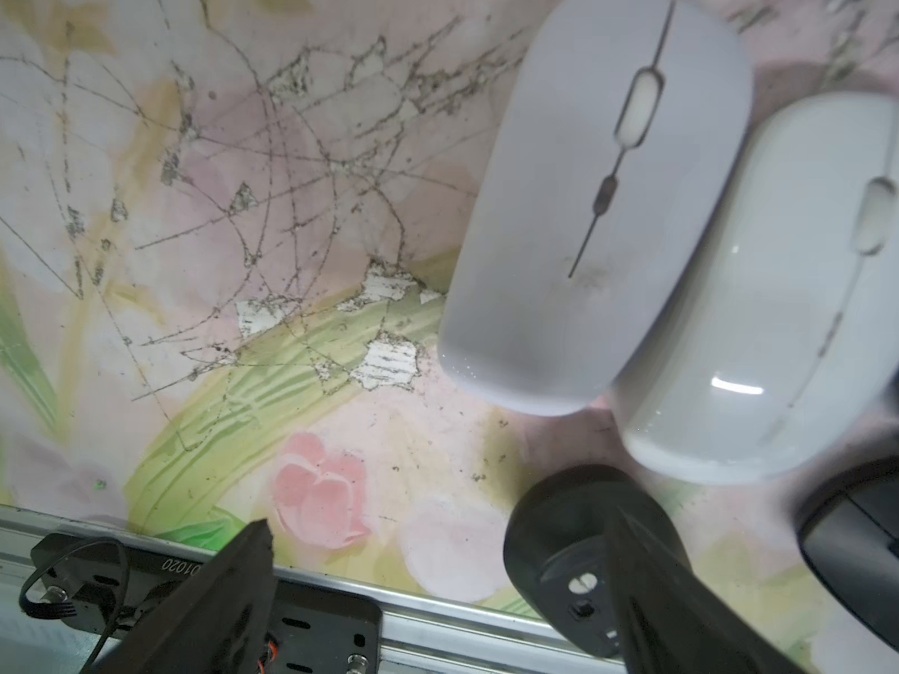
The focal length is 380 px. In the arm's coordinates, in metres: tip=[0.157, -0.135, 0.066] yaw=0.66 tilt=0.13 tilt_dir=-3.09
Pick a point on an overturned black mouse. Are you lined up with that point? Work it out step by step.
Overturned black mouse: at (567, 560)
Where the gripper would land: (455, 404)
Error right in the picture ≈ 0.040 m
Error up in the picture ≈ -0.031 m
Picture right, in the arm's axes = (cos(yaw), sin(yaw)) = (cos(0.66), sin(0.66)) = (0.790, 0.613)
Picture up, in the arm's axes = (-sin(yaw), cos(yaw)) = (-0.613, 0.790)
Move = error right × picture right + error up × picture up = 0.040 × (0.790, 0.613) + (-0.031) × (-0.613, 0.790) = (0.051, 0.000) m
New position = tip + move = (0.157, -0.135) + (0.051, 0.000) = (0.208, -0.135) m
Length of the move = √(0.051² + 0.000²) = 0.051 m
Lined up (within 0.02 m)? 0.051 ≥ 0.02, so no
